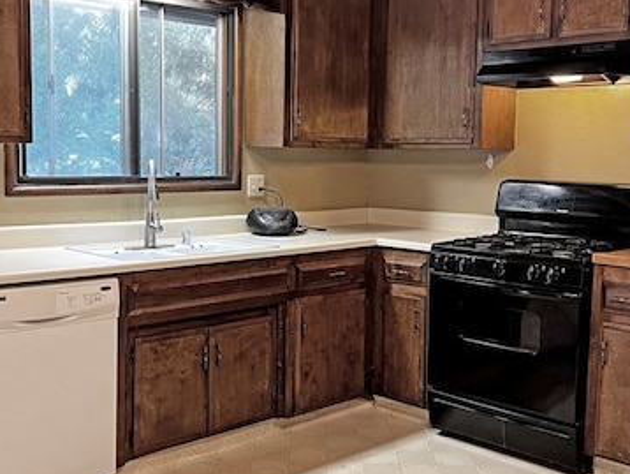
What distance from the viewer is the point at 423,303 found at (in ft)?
13.6

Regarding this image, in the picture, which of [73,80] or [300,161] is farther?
[300,161]

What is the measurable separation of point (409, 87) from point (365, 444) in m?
1.91

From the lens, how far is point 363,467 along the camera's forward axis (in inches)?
140

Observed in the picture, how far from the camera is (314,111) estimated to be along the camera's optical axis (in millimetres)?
4353

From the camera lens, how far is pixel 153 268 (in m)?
3.31

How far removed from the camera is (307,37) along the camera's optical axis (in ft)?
14.1

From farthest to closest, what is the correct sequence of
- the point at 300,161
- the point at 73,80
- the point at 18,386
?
the point at 300,161 > the point at 73,80 > the point at 18,386

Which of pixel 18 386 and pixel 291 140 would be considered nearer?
pixel 18 386

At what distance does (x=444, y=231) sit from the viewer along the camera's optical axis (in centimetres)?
469

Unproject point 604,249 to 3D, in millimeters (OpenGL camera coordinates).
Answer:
(1242, -53, -3636)

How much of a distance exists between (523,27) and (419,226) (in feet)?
4.37

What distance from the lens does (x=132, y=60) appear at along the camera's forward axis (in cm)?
388

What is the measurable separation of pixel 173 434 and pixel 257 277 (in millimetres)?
773

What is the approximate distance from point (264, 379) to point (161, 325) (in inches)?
26.6

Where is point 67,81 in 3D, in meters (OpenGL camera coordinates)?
(-1.10, 0.69, -3.66)

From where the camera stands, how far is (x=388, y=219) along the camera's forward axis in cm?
502

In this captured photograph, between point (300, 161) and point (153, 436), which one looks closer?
point (153, 436)

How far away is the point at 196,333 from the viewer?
353 centimetres

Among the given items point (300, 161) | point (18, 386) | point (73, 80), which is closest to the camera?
point (18, 386)

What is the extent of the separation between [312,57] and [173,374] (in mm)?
1825

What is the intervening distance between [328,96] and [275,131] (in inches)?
14.5

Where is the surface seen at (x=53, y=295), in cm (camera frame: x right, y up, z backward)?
(-94, -21, -296)
